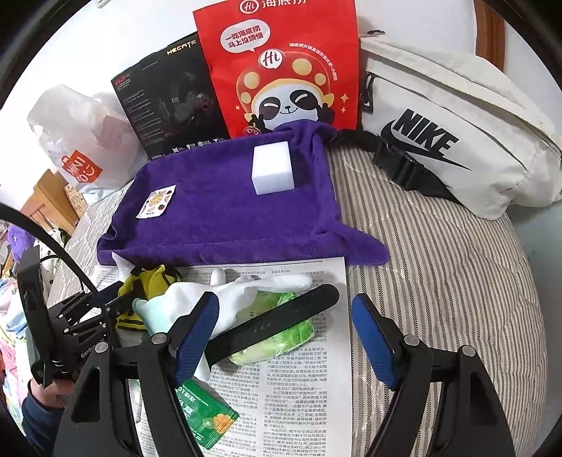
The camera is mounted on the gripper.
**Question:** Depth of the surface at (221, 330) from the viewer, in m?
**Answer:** 0.156 m

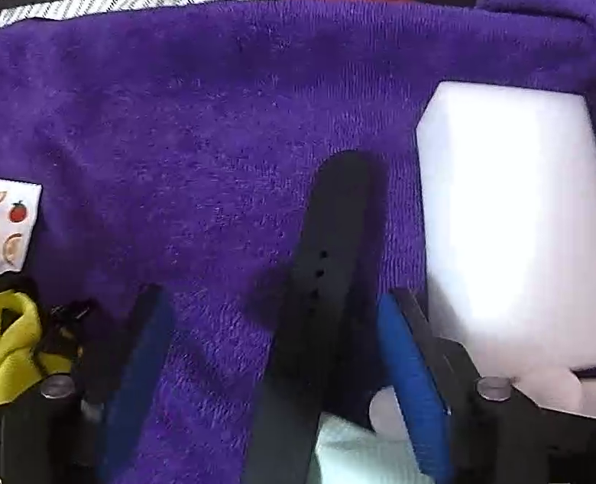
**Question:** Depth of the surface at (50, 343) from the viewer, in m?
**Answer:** 0.128 m

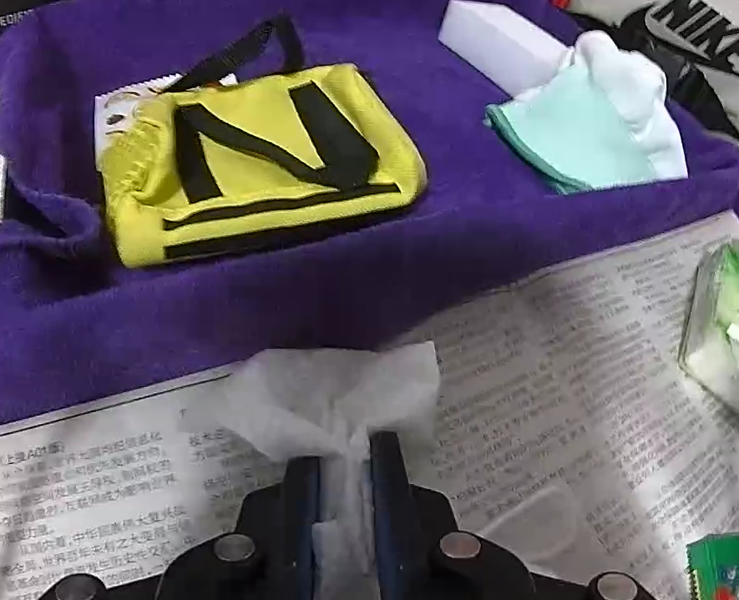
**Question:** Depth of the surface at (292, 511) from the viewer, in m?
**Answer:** 0.091 m

